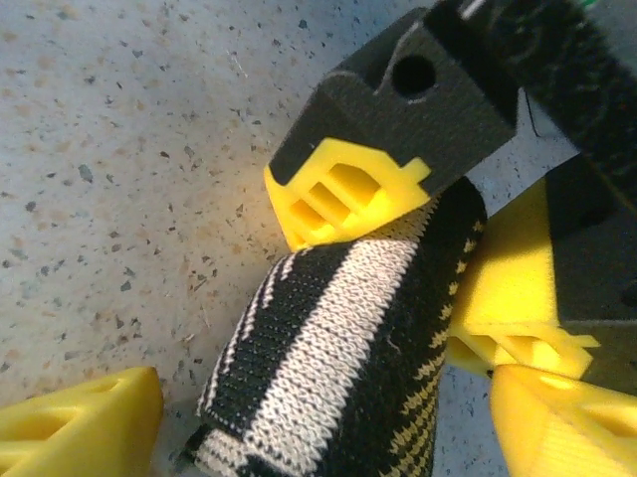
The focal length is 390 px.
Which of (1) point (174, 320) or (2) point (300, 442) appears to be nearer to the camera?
(2) point (300, 442)

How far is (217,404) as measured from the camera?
0.250 ft

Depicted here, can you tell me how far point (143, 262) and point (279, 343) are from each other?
0.045m

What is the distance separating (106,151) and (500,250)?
0.103 m

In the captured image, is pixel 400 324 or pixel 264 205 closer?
pixel 400 324

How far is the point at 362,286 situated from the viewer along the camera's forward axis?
8.2 cm

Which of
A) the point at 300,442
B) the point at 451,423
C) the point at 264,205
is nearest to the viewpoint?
the point at 300,442

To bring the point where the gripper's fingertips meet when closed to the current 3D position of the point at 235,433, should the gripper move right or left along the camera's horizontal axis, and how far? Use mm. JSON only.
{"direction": "left", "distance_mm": 17}

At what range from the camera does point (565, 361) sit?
7.6cm

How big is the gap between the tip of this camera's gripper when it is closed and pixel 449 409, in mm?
90

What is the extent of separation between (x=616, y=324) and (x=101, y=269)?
10.5cm

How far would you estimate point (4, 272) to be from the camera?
8.4cm

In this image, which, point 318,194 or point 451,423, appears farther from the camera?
point 451,423

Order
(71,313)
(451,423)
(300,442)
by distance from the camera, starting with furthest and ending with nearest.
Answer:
(451,423), (71,313), (300,442)

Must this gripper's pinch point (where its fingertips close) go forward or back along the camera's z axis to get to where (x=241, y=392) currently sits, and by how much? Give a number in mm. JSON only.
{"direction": "back", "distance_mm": 18}

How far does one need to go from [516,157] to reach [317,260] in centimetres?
17.5

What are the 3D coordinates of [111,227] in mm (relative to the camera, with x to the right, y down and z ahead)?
(-52, -4, 97)

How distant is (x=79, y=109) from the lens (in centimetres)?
9.6

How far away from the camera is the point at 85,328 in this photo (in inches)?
3.57

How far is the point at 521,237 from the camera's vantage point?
9.4 cm

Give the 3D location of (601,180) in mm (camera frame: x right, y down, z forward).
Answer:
(63, -14, 86)

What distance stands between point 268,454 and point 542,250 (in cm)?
7.0

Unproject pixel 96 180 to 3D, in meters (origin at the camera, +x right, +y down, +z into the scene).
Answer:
(-0.056, -0.015, 0.096)

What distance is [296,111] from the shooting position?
13.4cm

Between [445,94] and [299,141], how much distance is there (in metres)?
0.029

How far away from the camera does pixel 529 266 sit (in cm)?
8.4

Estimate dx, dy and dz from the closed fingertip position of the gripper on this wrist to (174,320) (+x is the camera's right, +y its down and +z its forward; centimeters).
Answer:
(-4.0, -1.4, 0.9)
